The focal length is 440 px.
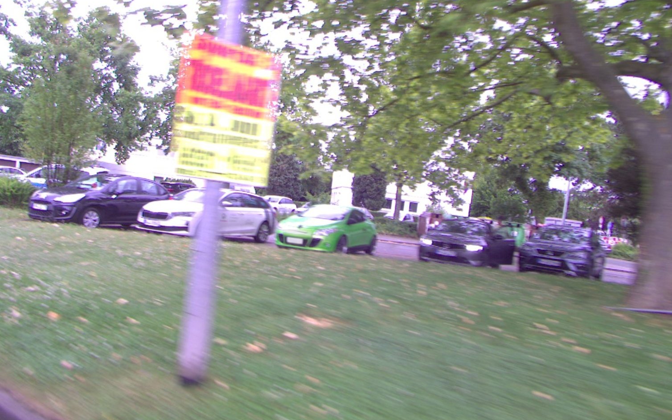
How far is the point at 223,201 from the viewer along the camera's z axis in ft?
9.07

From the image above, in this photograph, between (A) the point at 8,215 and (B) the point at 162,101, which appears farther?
(B) the point at 162,101

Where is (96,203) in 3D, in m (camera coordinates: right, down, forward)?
(-6.05, -0.16, 10.92)

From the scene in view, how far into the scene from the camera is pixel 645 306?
6102 millimetres

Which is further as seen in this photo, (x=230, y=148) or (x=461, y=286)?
(x=461, y=286)

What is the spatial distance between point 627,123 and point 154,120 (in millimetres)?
22242

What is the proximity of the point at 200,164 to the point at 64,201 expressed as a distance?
9.53 meters

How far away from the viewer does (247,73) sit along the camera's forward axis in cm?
287

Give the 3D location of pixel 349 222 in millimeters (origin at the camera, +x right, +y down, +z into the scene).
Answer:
(361, 326, 11962)

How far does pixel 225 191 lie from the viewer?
9.39 ft

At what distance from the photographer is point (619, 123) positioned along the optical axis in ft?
20.5

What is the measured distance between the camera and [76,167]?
13.5 metres

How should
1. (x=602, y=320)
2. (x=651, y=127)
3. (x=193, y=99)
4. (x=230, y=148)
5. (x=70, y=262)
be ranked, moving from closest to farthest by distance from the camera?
(x=193, y=99) < (x=230, y=148) < (x=602, y=320) < (x=70, y=262) < (x=651, y=127)

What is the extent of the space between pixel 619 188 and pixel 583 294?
7.62 metres

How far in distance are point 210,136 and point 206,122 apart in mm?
85

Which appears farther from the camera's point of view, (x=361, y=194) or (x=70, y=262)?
(x=361, y=194)

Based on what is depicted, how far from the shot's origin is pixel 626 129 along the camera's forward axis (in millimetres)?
6187

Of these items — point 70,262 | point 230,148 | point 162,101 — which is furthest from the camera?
point 162,101

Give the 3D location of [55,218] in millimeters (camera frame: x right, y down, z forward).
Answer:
(-6754, 200, 10354)

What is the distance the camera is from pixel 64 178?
13.4 meters

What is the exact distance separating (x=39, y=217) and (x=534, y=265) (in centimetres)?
1263

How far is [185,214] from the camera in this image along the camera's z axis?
10205 mm

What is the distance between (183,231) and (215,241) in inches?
317
